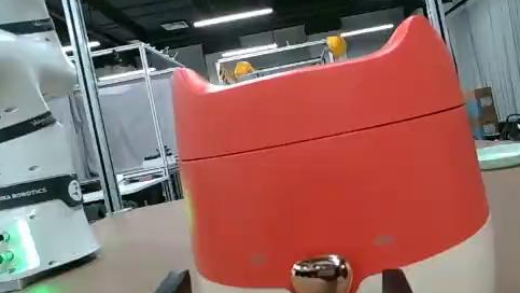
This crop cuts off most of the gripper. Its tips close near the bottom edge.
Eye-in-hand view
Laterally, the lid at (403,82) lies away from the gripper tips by 48 mm to the right.
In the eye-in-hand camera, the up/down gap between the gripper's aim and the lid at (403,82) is 73 mm up.
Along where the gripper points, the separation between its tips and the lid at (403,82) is 35 mm.
